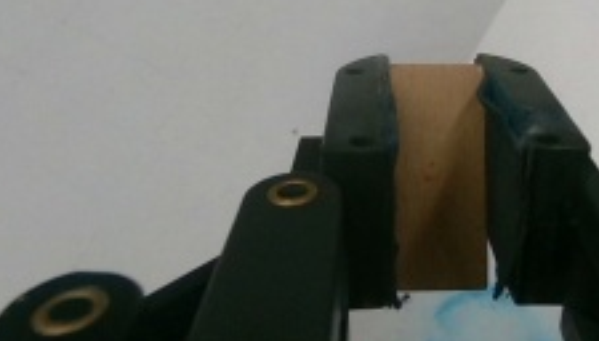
The depth of the small brown block at (440,174) is 9.9 centimeters.
The photo places the point at (371,70) at a depth of 10.3 centimeters.
The point at (371,323) sits deeper in the scene than the point at (390,203), by 12.0 centimeters.
The point at (169,217) lies at roughly 24.0 centimeters from the camera.
Between the point at (405,185) and the point at (94,254), the greater distance from the camera belongs to the point at (94,254).
Relative to the camera, the point at (161,49) sits at a depth of 26.7 centimeters.
The direct distance between the point at (371,70) and the small brown block at (440,174) works out to 2.2 centimeters.
